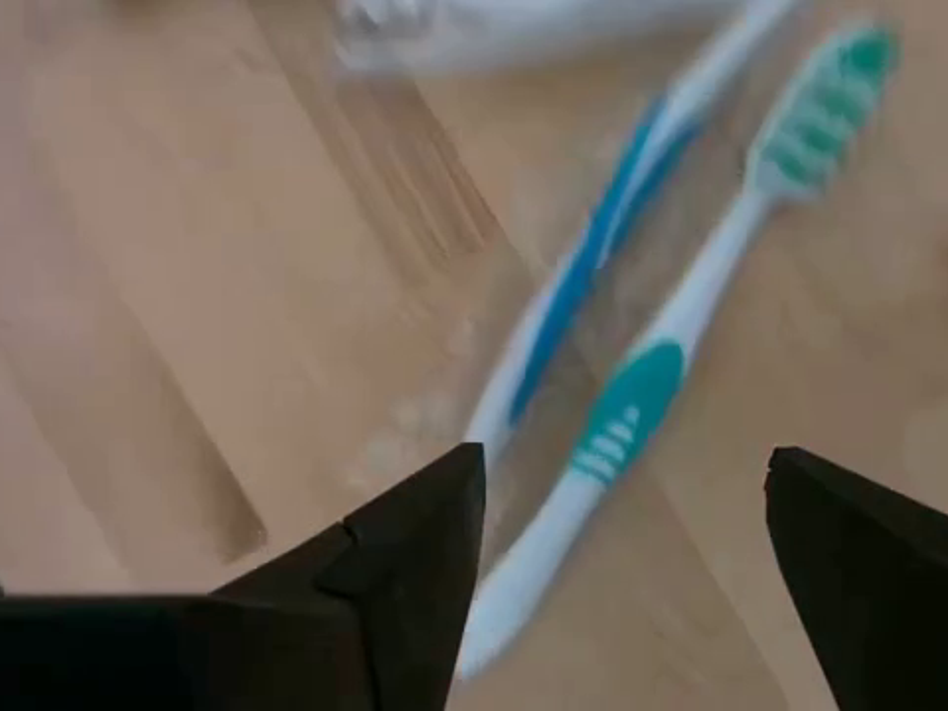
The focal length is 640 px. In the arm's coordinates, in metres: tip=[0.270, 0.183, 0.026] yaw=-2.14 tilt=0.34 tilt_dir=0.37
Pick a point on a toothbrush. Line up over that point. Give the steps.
Toothbrush: pixel (826, 105)
Spot straight below the gripper: (646, 427)
Offset right in the picture ~ 0.032 m
Offset up in the picture ~ 0.065 m
Picture right, in the arm's axes = (cos(yaw), sin(yaw)) = (cos(-2.14), sin(-2.14)) = (-0.539, -0.842)
Picture up, in the arm's axes = (-sin(yaw), cos(yaw)) = (0.842, -0.539)
Move = offset right * picture right + offset up * picture up = 0.032 * (-0.539, -0.842) + 0.065 * (0.842, -0.539) = (0.037, -0.062) m
Target = tip + move = (0.270, 0.183) + (0.037, -0.062) = (0.307, 0.121) m
Distance to move = sqrt(0.037**2 + (-0.062)**2) = 0.072 m
Lined up to begin with (within 0.02 m)? 0.072 >= 0.02, so no
